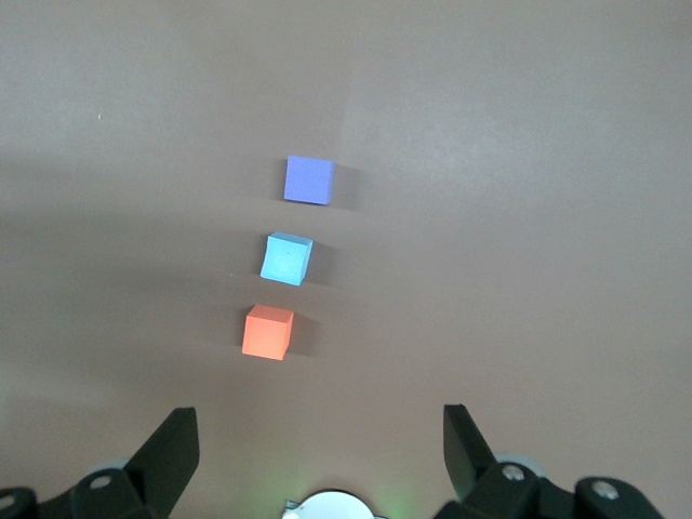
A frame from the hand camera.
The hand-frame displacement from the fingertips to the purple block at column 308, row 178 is 0.040 m to the left, 0.124 m up and 0.428 m forward.
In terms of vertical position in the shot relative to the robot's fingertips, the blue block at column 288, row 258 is further up.
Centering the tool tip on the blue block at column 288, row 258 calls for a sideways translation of 0.072 m to the left.
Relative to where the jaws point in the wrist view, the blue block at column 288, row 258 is 0.012 m up.
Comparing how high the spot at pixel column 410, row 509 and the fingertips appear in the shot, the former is lower.
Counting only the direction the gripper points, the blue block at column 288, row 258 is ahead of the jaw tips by 0.441 m.
